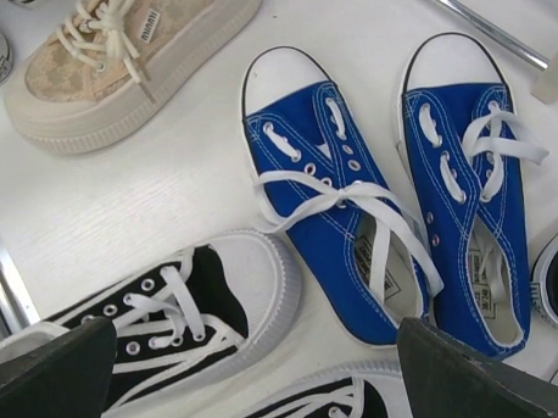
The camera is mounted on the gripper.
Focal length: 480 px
Looking at a transparency of this image from its reverse side, is the beige sneaker seen at x=118, y=59 to the right or left?
Answer:
right
If the wrist camera were aimed at the blue sneaker seen at x=322, y=190, which way should it pan to aim at the beige sneaker seen at x=118, y=59, right or left?
Answer:
left
